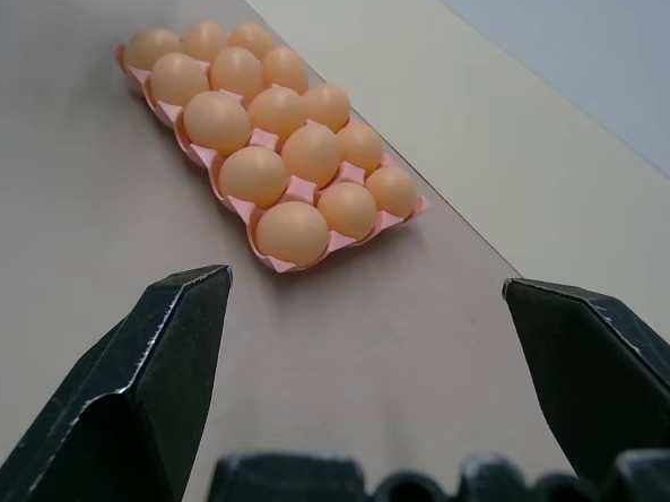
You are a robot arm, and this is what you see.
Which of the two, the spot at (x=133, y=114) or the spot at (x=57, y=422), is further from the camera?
The spot at (x=133, y=114).

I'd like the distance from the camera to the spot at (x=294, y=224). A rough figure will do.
26 cm.

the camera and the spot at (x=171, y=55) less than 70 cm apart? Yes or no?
Yes.

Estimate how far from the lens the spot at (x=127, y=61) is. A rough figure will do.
34 cm.

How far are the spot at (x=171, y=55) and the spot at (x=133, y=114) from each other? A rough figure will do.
6 cm.

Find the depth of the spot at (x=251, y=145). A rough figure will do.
30 cm.

